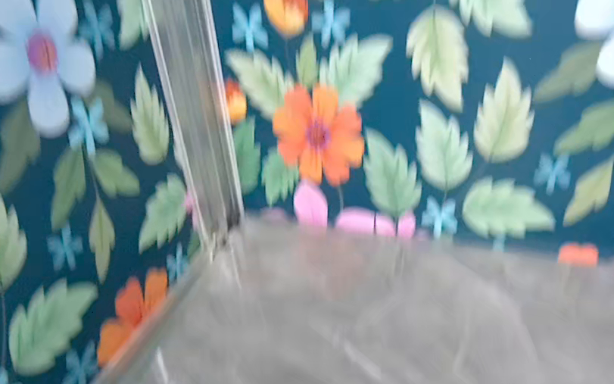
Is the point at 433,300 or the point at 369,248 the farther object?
the point at 369,248

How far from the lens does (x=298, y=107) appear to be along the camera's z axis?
1.546 ft

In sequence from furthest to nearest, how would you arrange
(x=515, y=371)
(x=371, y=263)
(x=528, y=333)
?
(x=371, y=263)
(x=528, y=333)
(x=515, y=371)

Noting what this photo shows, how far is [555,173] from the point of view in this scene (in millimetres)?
405

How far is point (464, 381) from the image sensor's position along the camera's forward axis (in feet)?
0.998

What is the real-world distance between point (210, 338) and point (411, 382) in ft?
0.476

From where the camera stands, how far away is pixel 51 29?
0.360 meters

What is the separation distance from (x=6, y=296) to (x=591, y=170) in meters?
0.429

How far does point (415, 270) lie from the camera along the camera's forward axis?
40.0cm

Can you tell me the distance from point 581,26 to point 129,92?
13.41 inches

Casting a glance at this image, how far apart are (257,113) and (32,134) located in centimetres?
19.3

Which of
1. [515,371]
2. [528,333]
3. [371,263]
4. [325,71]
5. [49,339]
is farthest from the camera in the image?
[325,71]

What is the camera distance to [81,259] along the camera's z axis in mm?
388

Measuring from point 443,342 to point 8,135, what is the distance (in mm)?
301

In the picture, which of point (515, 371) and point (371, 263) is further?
point (371, 263)

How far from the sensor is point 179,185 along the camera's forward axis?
0.481 metres

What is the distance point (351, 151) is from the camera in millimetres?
468

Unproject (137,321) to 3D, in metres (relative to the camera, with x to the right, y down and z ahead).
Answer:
(-0.141, 0.105, 0.440)

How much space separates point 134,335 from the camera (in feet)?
1.343

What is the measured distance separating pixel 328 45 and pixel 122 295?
0.255 m

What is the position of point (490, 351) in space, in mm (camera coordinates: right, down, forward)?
(124, 101, 322)

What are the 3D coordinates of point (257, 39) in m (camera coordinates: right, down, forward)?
(-0.039, -0.120, 0.460)

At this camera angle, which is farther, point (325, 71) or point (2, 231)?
point (325, 71)
